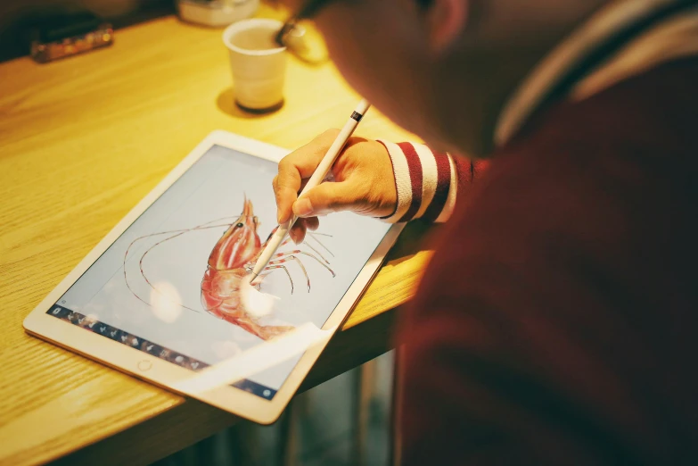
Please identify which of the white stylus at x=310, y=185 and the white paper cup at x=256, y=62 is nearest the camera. The nearer one is the white stylus.
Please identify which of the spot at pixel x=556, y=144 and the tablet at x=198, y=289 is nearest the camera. The nearer one is the spot at pixel x=556, y=144.
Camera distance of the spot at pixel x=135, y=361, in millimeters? It's roughly 587 millimeters from the lens.
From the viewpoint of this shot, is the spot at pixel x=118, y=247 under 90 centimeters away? Yes
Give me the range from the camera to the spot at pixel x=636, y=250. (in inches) About 17.2 inches from the camera.
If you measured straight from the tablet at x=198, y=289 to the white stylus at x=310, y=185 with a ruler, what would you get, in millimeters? Best guess: 123 millimeters.
